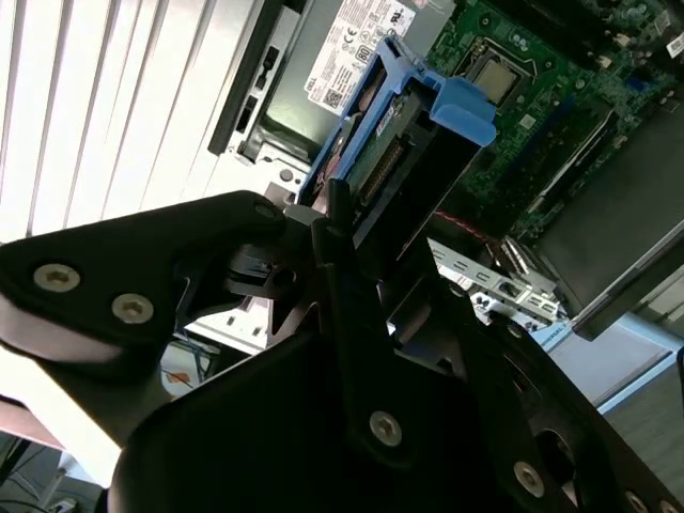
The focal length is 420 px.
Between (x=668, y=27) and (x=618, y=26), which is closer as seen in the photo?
(x=668, y=27)

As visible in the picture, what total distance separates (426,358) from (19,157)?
0.556 meters

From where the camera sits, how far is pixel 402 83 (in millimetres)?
138

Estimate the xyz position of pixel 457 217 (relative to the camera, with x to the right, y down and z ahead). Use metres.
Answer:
(0.095, -0.030, 0.346)

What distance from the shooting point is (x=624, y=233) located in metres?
0.385

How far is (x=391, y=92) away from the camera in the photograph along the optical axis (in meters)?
0.146

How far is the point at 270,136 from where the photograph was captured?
29.4 centimetres

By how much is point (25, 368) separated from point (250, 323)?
551mm

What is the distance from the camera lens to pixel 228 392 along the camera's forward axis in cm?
6.7

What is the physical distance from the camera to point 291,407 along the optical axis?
0.070m

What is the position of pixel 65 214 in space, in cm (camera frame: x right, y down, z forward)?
(-34.2, -4.9, 51.9)

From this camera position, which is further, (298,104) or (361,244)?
(298,104)

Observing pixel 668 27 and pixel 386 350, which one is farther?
pixel 668 27

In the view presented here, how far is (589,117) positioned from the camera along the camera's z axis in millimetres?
370

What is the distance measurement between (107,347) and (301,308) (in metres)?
0.046

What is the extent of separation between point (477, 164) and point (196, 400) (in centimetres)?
43.7

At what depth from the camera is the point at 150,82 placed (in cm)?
43.3
